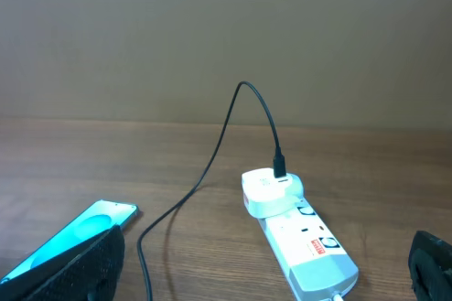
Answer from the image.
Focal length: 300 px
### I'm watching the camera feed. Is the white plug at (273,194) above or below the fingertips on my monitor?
above

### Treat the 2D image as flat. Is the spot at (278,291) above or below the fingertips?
below

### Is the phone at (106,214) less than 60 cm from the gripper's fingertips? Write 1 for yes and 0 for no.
1

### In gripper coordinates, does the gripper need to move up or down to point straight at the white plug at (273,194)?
down

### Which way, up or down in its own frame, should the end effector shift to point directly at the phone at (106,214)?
down

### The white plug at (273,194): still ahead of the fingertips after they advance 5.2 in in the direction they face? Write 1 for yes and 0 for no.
1

